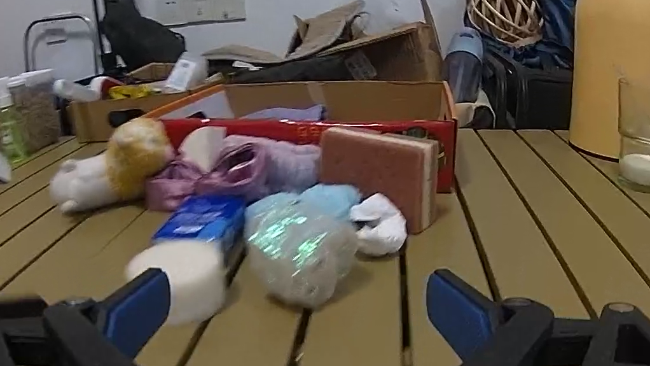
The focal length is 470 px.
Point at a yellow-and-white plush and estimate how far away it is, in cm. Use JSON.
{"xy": [108, 169], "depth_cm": 42.8}
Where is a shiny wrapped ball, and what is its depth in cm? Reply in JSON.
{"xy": [299, 252], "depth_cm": 26.5}
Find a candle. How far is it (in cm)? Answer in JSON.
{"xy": [649, 143], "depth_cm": 38.1}
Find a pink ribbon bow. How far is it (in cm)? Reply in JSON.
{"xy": [201, 180], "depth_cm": 40.6}
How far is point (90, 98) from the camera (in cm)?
70.2
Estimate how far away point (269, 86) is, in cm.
67.5
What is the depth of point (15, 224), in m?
0.416
